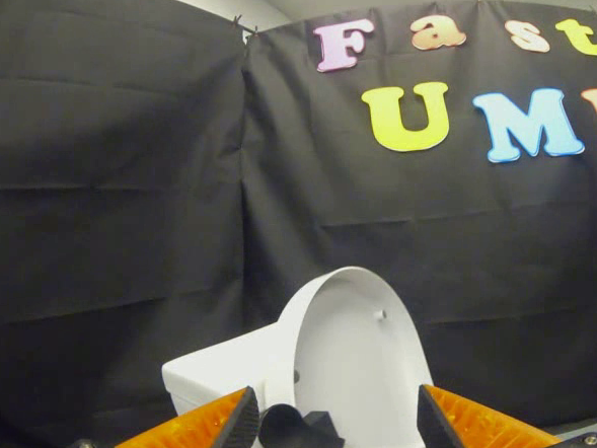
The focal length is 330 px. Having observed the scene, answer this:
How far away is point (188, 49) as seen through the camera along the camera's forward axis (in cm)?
124.6

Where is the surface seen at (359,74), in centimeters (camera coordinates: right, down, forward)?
(24.0, -75.7, 130.1)

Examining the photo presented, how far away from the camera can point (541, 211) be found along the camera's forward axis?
893 mm

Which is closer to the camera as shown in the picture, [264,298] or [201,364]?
[201,364]

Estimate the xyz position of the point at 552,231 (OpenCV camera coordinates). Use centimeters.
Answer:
(83.2, 0.8, 86.4)

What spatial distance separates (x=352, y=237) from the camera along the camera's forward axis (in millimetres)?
1138

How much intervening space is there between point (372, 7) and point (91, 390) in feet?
7.147

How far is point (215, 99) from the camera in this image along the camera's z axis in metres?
1.301

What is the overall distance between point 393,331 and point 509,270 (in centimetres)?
67.6

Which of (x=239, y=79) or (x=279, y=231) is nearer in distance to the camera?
(x=279, y=231)

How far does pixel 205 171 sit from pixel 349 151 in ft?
1.750

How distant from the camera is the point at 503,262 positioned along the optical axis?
0.922 m

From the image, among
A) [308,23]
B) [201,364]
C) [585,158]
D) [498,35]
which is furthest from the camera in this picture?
[308,23]

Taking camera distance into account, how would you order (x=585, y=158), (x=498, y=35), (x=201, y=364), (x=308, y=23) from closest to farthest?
1. (x=201, y=364)
2. (x=585, y=158)
3. (x=498, y=35)
4. (x=308, y=23)

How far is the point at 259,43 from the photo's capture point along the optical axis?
5.058 feet

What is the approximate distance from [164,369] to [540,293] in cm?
108.2

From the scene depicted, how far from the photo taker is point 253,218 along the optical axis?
122.8 centimetres

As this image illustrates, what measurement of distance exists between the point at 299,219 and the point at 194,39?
3.695 feet

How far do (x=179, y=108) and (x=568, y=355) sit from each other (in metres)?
1.719

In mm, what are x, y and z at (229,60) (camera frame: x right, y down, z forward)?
(-372, -945, 1460)

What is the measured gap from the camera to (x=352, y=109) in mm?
1256

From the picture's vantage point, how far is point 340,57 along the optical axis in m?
1.374

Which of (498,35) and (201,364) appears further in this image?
(498,35)
